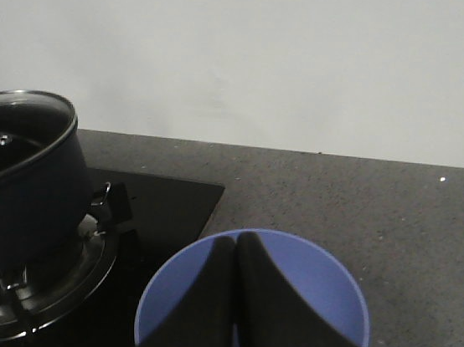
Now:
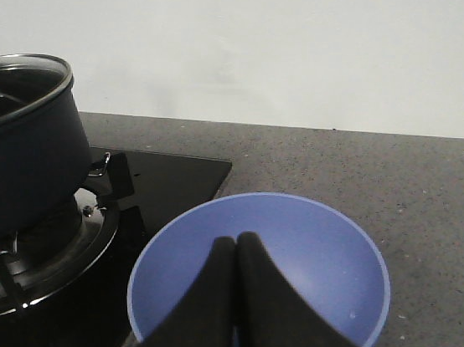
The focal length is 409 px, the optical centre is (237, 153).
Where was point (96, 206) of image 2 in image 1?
[96, 231]
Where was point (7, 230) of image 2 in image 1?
[17, 262]
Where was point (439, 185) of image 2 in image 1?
[416, 212]
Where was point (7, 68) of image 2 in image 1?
[13, 102]
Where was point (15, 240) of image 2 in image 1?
[24, 271]
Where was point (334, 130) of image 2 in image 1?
[320, 153]
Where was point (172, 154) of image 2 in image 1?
[166, 176]
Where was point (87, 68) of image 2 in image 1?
[83, 88]
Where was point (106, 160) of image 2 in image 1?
[107, 189]
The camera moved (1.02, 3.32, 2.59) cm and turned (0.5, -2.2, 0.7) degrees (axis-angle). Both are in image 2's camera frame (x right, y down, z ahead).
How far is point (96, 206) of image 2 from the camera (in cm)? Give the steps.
Match in image 1: (96, 231)
Lens distortion: small
With the camera's turn undone = (96, 231) rotated by (-0.5, 2.2, -0.7) degrees = (114, 235)
Parallax in y = 235 - 206 = 29 px
Pixels from centre = 235 - 153 = 82 px
Depth = (focal length * move down - pixels from centre * move ahead) / parallax = (409 * 3.32 - 82 * 2.59) / 29 = (1357.88 - 212.38) / 29 = 1145.5 / 29 = 39.5 cm
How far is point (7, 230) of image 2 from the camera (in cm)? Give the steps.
Match in image 1: (17, 262)
Lens distortion: small
With the camera's turn undone = (17, 262) rotated by (-0.5, 2.2, -0.7) degrees = (38, 266)
Parallax in y = 266 - 230 = 36 px
Pixels from centre = 266 - 153 = 113 px
Depth = (focal length * move down - pixels from centre * move ahead) / parallax = (409 * 3.32 - 113 * 2.59) / 36 = (1357.88 - 292.67) / 36 = 1065.21 / 36 = 29.6 cm
